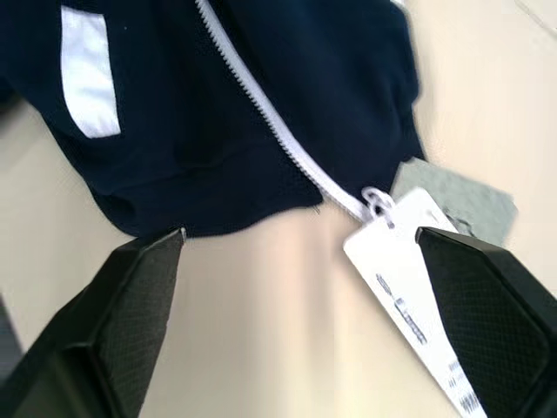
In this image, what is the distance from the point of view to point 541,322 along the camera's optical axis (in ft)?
0.190

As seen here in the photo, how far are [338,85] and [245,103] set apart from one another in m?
0.052

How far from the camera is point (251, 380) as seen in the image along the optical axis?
0.576 feet

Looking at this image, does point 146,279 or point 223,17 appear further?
point 223,17

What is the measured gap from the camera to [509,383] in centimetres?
6.3

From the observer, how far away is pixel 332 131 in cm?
18.9

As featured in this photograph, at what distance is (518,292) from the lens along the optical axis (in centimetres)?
6.3

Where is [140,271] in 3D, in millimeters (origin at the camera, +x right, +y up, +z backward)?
(-28, -13, -70)

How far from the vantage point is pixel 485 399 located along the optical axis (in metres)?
0.069

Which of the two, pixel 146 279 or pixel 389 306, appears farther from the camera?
pixel 389 306

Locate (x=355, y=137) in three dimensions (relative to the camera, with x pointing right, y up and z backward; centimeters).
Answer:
(4.5, 4.0, -19.1)

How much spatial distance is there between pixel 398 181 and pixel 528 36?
0.154m

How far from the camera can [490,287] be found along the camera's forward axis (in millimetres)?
68

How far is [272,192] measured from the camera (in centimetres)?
19.5

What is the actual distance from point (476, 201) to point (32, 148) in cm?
27.0

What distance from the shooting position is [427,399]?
0.174 meters

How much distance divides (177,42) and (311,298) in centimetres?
16.4

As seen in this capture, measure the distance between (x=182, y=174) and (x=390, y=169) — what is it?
0.120 meters

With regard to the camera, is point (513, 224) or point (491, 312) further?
point (513, 224)

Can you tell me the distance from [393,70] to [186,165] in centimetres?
13.1

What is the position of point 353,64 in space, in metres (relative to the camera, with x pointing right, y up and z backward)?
(0.044, 0.081, -0.192)
